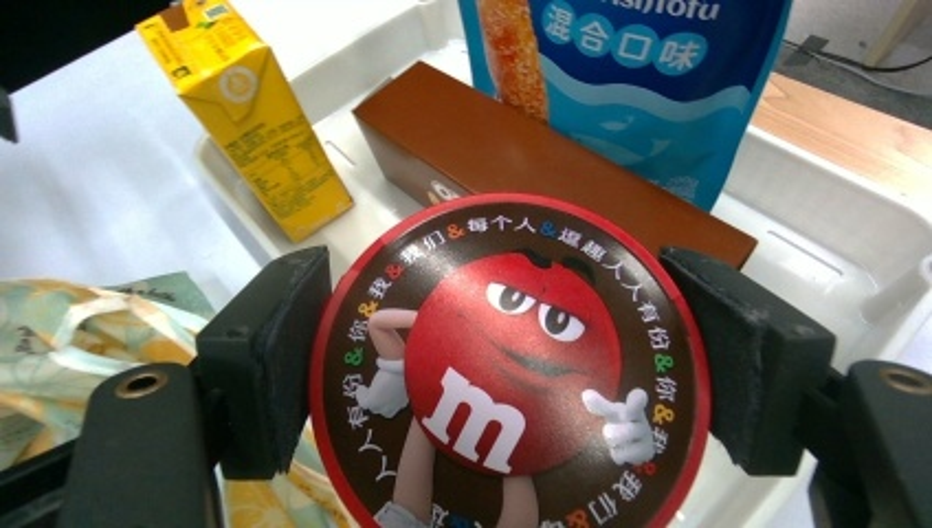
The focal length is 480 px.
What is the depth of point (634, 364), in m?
0.077
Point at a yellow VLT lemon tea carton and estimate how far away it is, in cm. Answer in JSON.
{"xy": [247, 126], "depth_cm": 20.5}
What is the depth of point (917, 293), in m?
0.175
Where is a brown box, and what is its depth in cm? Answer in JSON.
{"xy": [526, 159], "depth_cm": 20.4}
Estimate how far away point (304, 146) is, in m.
0.228
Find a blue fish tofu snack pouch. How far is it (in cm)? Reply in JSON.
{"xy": [625, 75], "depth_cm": 17.4}
